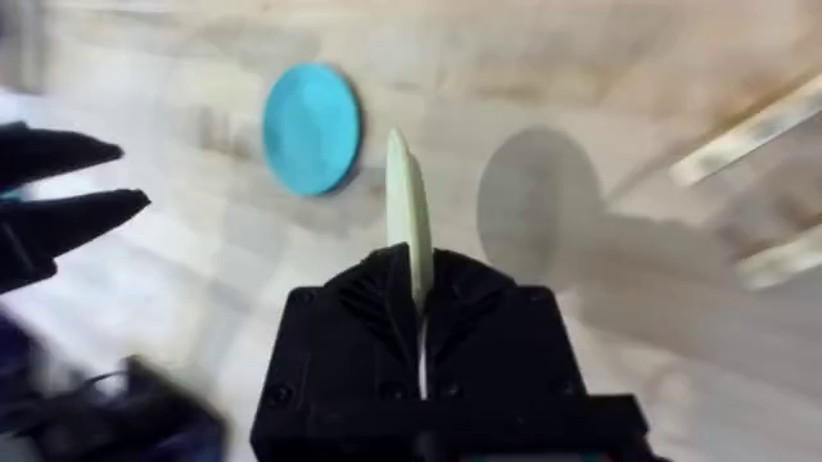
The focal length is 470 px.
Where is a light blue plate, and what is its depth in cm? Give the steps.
Pixel: (312, 113)
Endpoints: (311, 63), (311, 194)
Size in pixels = 194 - 63 = 131 px
True size ≈ 11.5 cm
Distance = focal length · true size / size in pixels = 470 · 11.5 / 131 = 41.3 cm
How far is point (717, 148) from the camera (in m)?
0.258
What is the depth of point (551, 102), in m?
0.316
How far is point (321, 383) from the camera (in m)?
0.116
